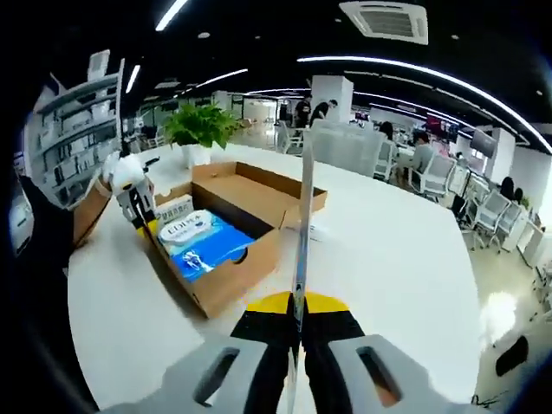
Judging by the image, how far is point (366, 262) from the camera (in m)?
0.330

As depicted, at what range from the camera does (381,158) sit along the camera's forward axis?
2126 millimetres

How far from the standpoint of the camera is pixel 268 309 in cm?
8.8

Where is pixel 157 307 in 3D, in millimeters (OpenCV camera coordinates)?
(-198, 160, 218)

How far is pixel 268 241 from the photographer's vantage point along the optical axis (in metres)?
0.264

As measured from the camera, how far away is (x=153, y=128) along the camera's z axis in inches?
166.60

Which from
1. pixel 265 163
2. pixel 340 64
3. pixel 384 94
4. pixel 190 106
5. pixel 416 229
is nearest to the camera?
pixel 416 229

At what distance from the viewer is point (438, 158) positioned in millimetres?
1494

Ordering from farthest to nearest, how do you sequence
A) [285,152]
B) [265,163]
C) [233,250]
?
[285,152] → [265,163] → [233,250]

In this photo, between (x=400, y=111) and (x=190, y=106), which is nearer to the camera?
(x=190, y=106)

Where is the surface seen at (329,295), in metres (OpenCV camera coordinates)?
(0.087, 0.147, 0.267)

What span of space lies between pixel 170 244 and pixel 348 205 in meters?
0.498

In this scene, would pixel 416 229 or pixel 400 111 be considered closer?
pixel 416 229

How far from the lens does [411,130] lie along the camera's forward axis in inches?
149.57

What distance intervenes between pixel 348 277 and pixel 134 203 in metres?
0.449

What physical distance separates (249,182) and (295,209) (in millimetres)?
231

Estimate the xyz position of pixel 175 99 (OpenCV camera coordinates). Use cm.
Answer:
(-325.8, -341.0, 439.5)

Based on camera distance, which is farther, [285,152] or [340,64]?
[340,64]

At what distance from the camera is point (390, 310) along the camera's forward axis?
0.225 meters

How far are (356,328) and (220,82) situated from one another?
639.4cm

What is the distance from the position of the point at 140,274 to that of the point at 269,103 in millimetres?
6100

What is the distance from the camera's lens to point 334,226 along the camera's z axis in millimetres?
443

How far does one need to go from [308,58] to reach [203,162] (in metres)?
4.254
